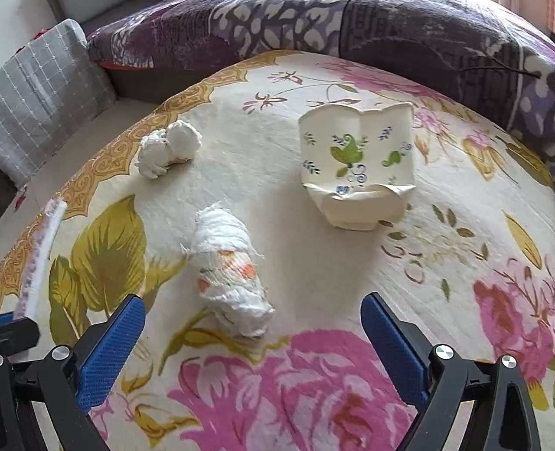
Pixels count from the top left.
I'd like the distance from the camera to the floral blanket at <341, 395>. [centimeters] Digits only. 11.7
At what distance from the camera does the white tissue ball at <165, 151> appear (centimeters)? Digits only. 20.8
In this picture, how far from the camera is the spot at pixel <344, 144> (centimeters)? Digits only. 16.5
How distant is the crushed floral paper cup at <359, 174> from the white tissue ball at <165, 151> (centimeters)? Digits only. 15.8
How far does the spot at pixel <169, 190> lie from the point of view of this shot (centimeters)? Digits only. 21.3
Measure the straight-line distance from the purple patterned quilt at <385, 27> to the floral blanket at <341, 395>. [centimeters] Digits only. 40.0
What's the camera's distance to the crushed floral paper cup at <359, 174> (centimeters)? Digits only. 16.0
